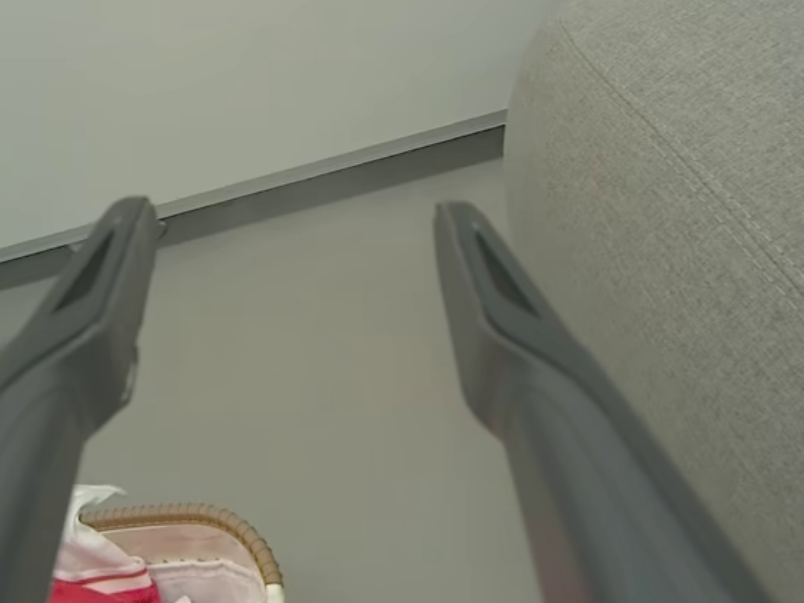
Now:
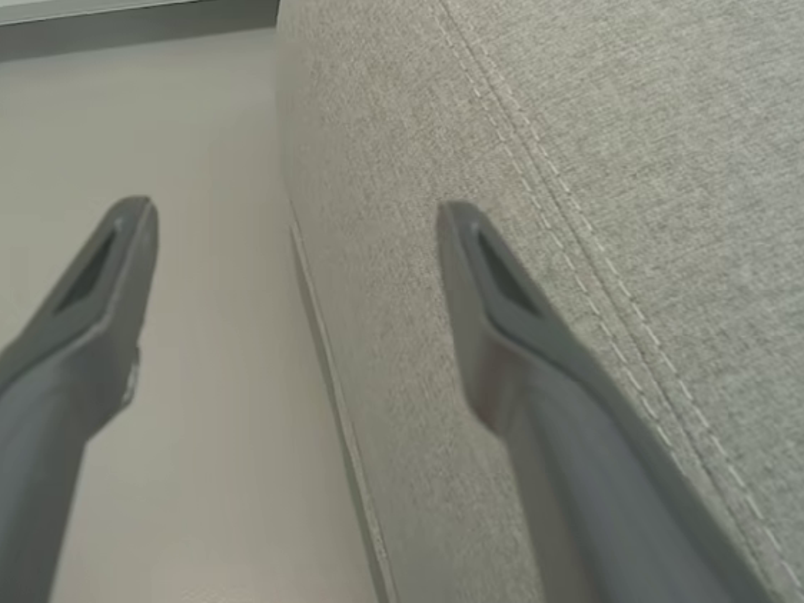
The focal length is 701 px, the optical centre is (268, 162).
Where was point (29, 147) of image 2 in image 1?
[292, 291]
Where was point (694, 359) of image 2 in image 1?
out of view
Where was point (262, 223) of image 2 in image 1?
hidden
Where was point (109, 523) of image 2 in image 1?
out of view
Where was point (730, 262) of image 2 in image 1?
out of view
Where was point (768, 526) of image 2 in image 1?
out of view
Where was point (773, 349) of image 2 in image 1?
out of view
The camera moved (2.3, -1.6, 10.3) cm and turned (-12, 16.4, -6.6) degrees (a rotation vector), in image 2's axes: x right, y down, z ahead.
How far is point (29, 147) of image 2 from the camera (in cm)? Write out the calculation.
Match in image 1: (292, 291)
Lens distortion: small
With the camera's turn undone = (292, 291) rotated by (12, -16.4, 6.6) degrees = (82, 134)
Parallax in x = 82 − 29 = 53 px
Pixels from centre = 82 − 268 = -186 px
Depth = (focal length × move right − pixels from centre × move ahead) ÷ parallax = (701 × 2.3 − (-186) × 10.3) ÷ 53 = (1612.3 − (-1915.8)) ÷ 53 = 3528.1 ÷ 53 = 66.6 cm
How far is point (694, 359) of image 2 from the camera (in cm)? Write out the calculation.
Match in image 1: out of view, so can't triangulate
Estimated depth ≈ 15.8 cm
